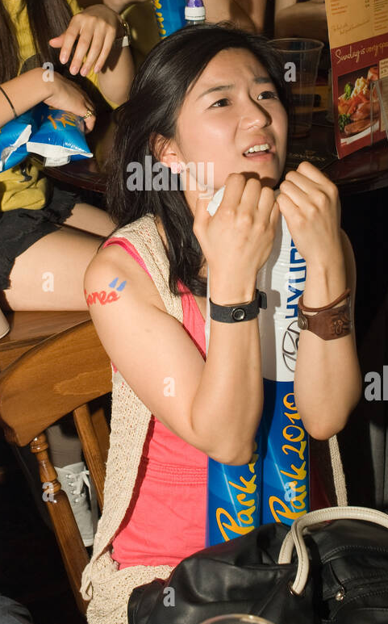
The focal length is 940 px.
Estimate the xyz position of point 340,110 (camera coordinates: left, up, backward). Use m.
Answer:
(-0.32, 0.44, -2.02)

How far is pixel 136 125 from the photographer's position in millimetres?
1546

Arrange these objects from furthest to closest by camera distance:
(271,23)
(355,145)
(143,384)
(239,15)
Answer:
1. (271,23)
2. (239,15)
3. (355,145)
4. (143,384)

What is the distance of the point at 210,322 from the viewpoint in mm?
1326

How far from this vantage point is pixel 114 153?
162cm

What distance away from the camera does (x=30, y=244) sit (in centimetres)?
211

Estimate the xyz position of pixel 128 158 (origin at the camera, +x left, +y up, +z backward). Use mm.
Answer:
(111, 261, -1579)

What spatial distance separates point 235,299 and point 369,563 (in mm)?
377

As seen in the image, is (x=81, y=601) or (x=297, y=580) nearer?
(x=297, y=580)

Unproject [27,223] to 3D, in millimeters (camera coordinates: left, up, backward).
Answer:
(388, 207, -2169)

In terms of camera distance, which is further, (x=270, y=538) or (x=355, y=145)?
(x=355, y=145)

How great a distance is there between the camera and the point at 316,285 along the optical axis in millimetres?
1371

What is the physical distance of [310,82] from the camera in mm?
2127

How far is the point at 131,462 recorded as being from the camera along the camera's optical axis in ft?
4.76

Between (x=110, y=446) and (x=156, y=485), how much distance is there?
3.8 inches

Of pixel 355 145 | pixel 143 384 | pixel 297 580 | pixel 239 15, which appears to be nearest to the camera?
pixel 297 580

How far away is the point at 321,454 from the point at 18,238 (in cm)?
89

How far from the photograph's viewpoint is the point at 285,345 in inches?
57.2

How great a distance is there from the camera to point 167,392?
4.54ft

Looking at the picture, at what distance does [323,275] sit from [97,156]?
3.44 feet

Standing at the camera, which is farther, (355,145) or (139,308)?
(355,145)

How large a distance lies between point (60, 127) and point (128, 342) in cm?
83

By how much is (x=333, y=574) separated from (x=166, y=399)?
0.35 metres
